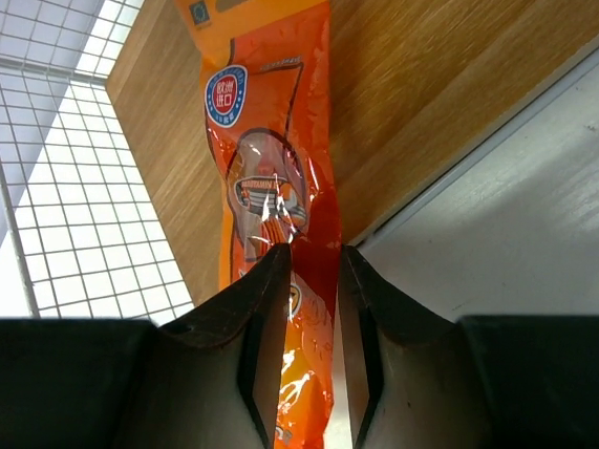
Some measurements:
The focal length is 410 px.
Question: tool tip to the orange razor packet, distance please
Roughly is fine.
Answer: Close to 4 inches.

